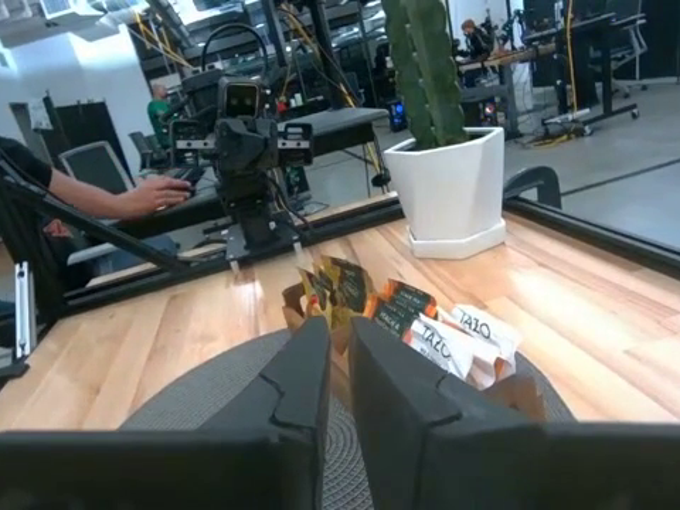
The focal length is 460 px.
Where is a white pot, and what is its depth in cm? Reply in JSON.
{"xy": [446, 177], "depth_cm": 53.5}
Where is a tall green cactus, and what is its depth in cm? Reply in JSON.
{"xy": [418, 27], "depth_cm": 51.2}
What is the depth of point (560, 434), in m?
0.04
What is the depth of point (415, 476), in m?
0.07
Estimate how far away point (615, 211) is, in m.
2.56
